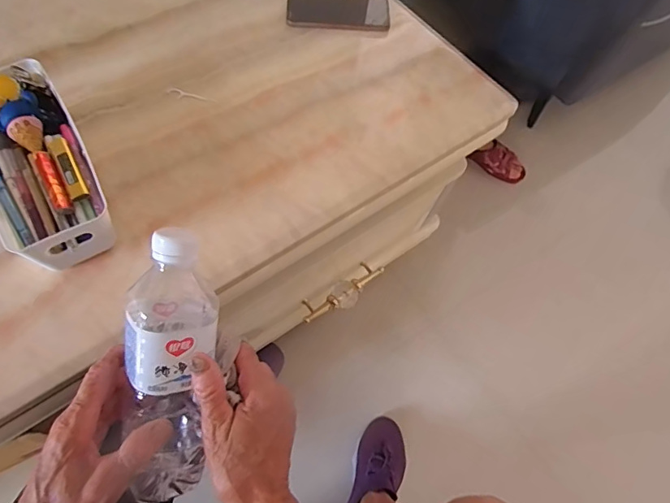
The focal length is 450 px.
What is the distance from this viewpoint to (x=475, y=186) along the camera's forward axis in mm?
1906

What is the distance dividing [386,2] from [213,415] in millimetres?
696

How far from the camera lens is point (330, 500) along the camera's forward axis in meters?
0.792

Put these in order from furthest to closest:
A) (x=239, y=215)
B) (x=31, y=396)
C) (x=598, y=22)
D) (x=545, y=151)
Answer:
1. (x=545, y=151)
2. (x=598, y=22)
3. (x=239, y=215)
4. (x=31, y=396)

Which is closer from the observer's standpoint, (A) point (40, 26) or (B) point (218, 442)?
(B) point (218, 442)

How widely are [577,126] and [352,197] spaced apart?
5.090 ft

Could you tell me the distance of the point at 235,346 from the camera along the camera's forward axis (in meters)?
0.348

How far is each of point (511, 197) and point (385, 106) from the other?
1.410 meters

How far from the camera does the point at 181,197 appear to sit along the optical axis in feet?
1.802

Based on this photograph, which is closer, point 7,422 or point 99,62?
point 7,422

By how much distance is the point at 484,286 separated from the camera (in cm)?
109.9

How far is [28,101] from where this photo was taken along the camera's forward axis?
0.476 metres

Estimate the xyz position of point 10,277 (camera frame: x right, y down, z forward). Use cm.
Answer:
(-36.6, 2.9, 47.7)

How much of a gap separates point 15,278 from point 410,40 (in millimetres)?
638

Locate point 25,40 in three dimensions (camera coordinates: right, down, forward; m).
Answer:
(-0.462, -0.315, 0.630)

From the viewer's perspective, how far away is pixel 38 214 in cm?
45.7

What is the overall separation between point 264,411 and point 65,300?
0.300 meters

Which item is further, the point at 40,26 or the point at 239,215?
the point at 40,26

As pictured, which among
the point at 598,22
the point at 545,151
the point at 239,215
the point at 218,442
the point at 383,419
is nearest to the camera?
the point at 218,442

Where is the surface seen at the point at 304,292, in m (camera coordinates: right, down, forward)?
(-0.053, 0.069, 0.759)

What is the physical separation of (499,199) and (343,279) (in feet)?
4.304

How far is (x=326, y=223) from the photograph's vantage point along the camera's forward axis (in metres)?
0.567

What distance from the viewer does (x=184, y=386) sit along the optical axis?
319 millimetres
